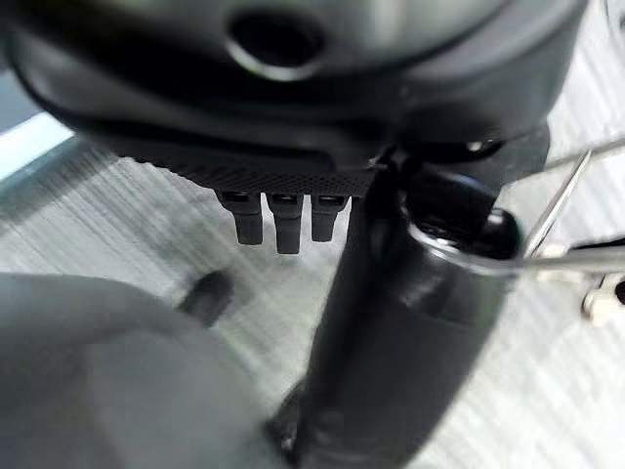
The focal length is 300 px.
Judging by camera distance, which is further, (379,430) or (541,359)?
(541,359)

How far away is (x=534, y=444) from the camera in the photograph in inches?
32.03

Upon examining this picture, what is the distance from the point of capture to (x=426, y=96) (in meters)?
0.049

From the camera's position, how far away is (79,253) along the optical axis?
51.2 cm

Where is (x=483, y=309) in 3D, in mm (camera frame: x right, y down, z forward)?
(34, 13, 64)

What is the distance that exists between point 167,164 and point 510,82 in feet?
0.227

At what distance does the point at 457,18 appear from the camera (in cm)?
4.0

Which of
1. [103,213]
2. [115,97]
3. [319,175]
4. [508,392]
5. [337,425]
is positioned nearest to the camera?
[115,97]

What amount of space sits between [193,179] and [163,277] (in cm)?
54.6

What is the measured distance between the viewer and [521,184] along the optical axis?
931mm

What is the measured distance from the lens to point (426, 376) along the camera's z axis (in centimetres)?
7.3

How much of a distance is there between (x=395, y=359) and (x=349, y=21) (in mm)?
69

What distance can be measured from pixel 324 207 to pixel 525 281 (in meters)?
0.965

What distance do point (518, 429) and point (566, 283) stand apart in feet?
1.533

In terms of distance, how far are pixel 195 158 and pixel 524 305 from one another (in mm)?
1016

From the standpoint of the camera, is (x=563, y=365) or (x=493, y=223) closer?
(x=493, y=223)

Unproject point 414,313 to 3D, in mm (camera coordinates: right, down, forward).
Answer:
(19, 15, 66)

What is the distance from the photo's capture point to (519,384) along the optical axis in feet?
2.680

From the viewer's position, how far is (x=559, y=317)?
2.974 feet

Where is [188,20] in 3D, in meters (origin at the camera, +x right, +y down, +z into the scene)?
(-0.018, -0.030, 0.039)

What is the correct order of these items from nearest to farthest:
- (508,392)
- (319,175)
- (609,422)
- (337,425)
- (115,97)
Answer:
(115,97) → (319,175) → (337,425) → (508,392) → (609,422)

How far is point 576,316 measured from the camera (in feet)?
3.071

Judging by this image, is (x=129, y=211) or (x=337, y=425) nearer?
(x=337, y=425)
